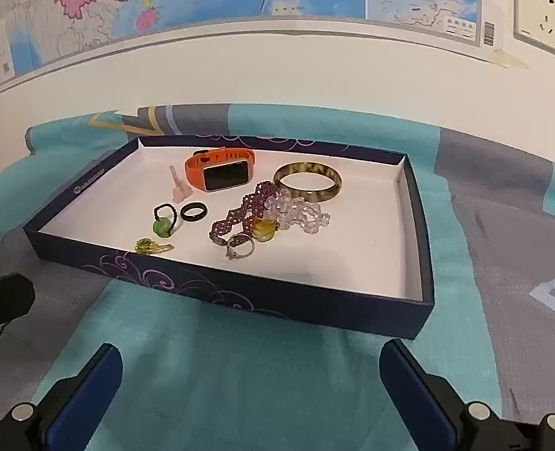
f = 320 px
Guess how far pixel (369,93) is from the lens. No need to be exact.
~0.34 m

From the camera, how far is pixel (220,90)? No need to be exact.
~0.38 m

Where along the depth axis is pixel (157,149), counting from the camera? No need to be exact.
~0.34 m

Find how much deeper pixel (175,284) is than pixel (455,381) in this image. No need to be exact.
~0.05 m

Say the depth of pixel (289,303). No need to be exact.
~0.16 m

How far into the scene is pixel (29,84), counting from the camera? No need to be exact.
~0.43 m

